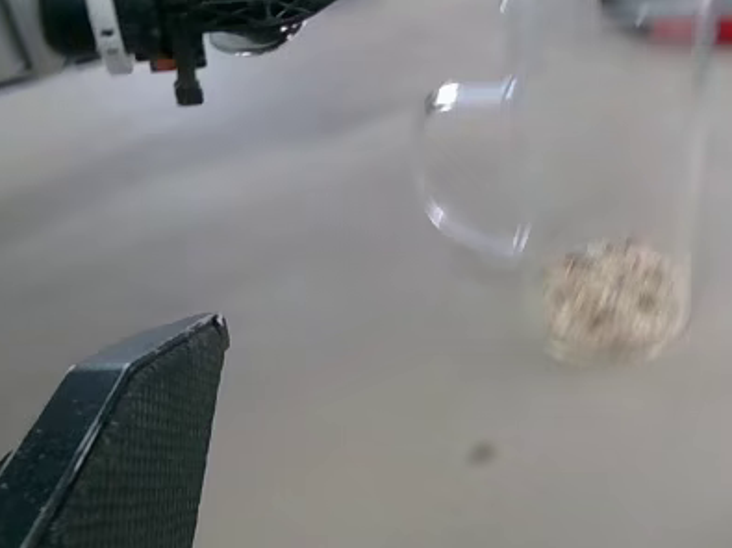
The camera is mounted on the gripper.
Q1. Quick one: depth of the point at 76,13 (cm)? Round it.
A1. 37 centimeters

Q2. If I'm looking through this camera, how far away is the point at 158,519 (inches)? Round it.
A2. 3 inches

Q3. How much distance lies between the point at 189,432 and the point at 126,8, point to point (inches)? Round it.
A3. 13 inches

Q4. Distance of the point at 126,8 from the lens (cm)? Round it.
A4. 36 centimeters

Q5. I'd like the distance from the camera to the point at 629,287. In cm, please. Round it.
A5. 26 centimeters

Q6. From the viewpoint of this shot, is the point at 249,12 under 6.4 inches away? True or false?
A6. false

